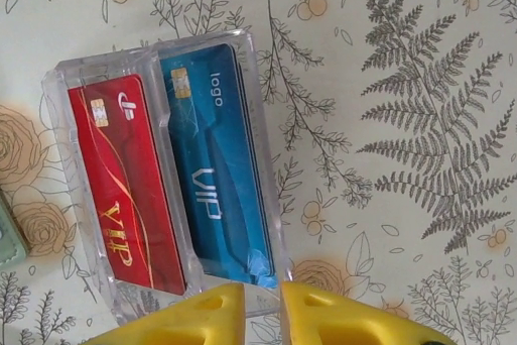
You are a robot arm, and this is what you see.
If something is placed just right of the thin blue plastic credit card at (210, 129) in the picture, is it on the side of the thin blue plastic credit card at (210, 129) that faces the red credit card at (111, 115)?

no

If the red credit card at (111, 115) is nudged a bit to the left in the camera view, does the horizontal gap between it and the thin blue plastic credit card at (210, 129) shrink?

no

